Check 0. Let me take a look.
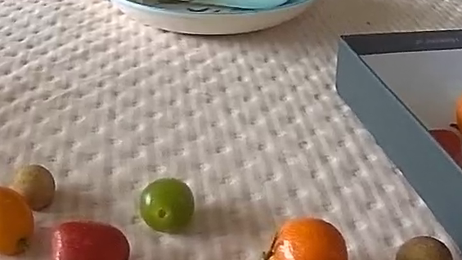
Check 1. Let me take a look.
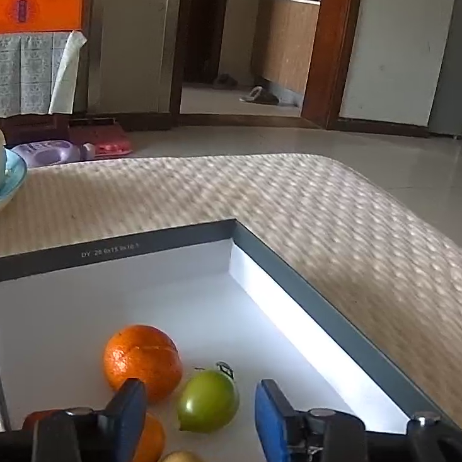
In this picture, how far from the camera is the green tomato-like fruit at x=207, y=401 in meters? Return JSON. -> {"result_m": 0.208}
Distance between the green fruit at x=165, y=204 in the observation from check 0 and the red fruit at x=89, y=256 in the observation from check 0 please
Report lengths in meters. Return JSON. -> {"result_m": 0.052}
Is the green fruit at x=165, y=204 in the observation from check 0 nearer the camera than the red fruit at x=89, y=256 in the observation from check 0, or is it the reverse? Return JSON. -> {"result": "red fruit"}
